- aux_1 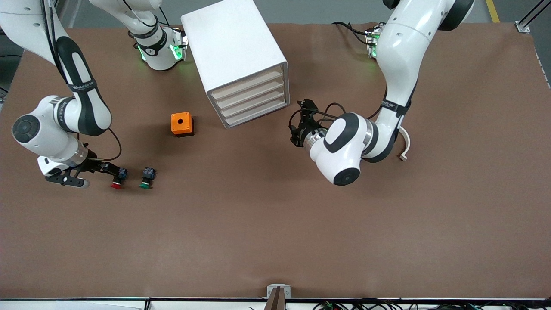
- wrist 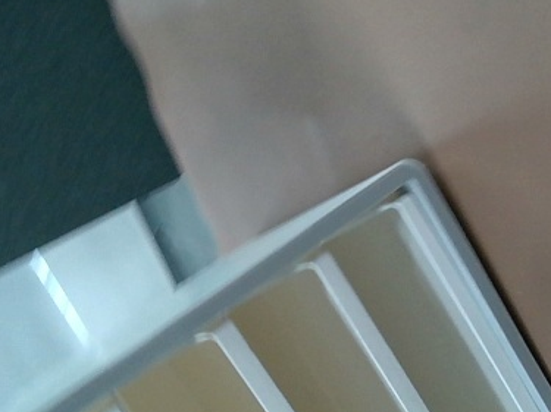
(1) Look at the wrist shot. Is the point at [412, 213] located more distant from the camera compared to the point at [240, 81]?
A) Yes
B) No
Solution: B
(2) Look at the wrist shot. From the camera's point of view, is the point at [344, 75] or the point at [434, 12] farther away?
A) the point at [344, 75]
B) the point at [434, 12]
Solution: A
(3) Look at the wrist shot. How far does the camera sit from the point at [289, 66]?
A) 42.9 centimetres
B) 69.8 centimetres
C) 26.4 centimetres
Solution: A
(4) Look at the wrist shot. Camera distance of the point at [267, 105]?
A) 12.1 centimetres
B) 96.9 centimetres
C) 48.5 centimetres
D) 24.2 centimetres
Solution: C
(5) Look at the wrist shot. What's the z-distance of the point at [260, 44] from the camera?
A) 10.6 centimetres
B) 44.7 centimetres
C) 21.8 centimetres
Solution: B
